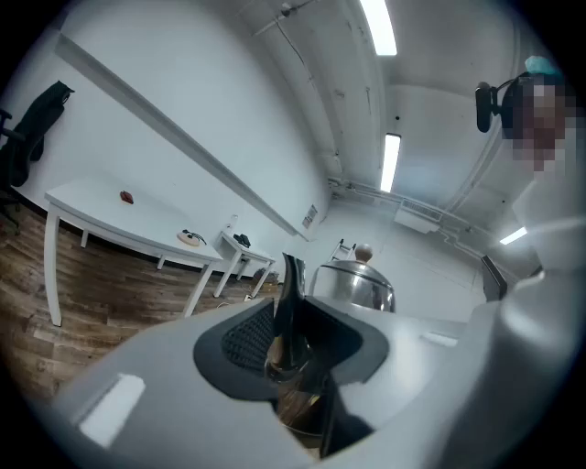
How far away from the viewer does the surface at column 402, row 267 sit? 2.79m, roughly.
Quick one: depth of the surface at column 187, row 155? The camera is 1.17m from the surface at column 187, row 155.
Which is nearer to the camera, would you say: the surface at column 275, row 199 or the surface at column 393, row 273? Looks like the surface at column 275, row 199.
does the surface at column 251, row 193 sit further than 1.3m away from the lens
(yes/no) yes
